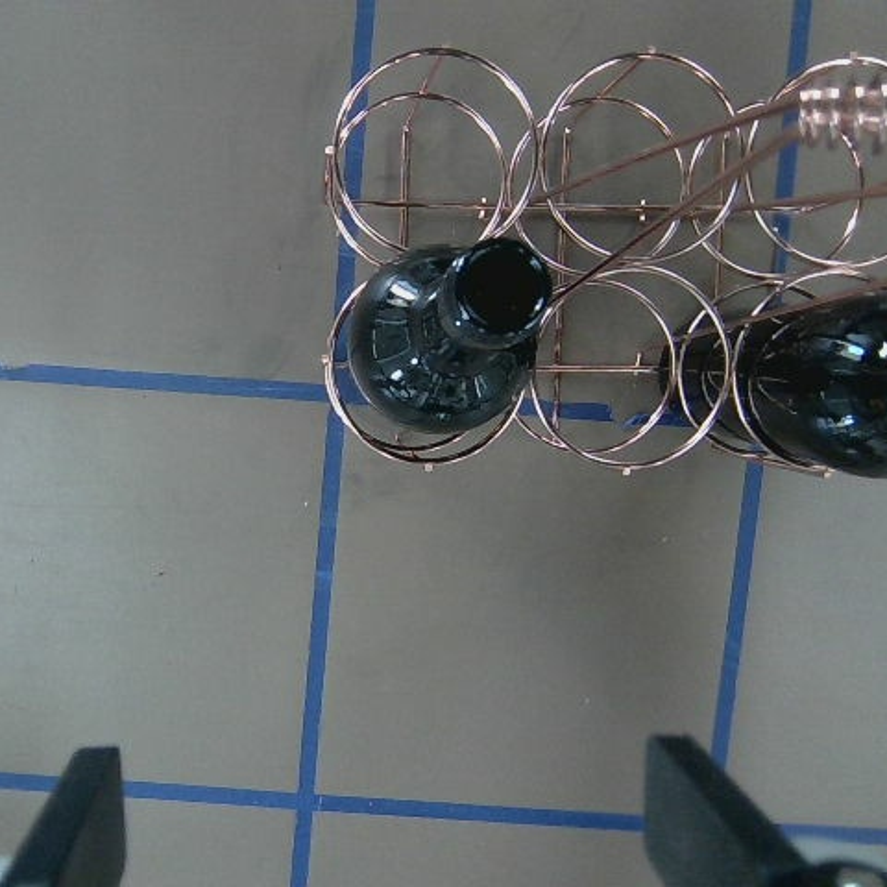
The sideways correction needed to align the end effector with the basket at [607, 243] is 14.9 centimetres right.
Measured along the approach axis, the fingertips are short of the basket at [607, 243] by 32.8 centimetres.
